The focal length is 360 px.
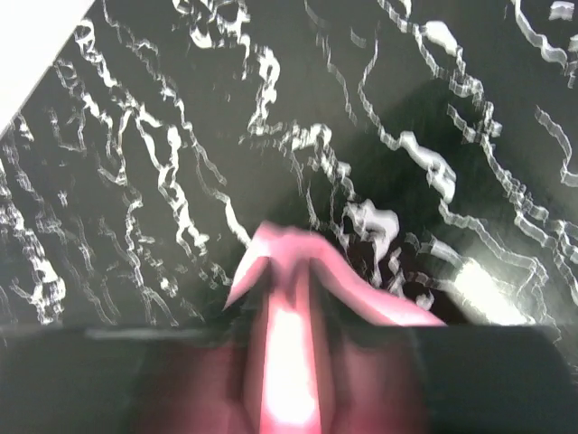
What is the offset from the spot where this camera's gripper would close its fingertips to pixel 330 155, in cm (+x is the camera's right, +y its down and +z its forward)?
(3.0, -6.7, 10.8)

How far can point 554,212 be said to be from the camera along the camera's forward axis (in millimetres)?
203

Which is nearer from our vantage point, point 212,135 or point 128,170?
point 212,135

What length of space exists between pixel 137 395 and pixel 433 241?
214mm

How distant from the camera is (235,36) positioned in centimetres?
29.1

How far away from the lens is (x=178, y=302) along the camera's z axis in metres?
0.313

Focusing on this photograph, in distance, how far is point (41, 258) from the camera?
1.280ft

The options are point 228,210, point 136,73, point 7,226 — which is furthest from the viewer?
point 7,226

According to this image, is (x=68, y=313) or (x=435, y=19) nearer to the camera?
(x=435, y=19)

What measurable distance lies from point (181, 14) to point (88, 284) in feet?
0.906

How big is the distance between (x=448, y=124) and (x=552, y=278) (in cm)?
11.1

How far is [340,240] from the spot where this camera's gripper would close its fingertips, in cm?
11.1

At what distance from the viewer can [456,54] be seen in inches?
8.84

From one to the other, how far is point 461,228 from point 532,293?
2.14 inches

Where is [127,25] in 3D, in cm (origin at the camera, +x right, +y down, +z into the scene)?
(-16.0, -18.9, 33.9)

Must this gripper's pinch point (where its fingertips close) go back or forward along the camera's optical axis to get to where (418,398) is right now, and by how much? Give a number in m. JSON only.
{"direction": "back", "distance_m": 0.098}

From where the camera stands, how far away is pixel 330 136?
0.846 ft

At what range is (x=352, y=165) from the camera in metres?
0.251

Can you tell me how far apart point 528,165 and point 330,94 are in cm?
13.7

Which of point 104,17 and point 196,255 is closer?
point 196,255

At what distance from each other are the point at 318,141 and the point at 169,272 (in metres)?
0.176

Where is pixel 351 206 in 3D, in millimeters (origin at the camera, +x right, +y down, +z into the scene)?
(42, -10, 251)

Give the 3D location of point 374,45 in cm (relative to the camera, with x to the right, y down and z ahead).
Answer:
(5.7, -12.2, 24.6)

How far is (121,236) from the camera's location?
1.118 ft

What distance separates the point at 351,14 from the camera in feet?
0.826

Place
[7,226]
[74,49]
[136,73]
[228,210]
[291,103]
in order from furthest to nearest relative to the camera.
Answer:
1. [7,226]
2. [74,49]
3. [136,73]
4. [228,210]
5. [291,103]

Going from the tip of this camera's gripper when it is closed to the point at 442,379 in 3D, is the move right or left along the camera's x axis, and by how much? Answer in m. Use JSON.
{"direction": "right", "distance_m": 0.021}
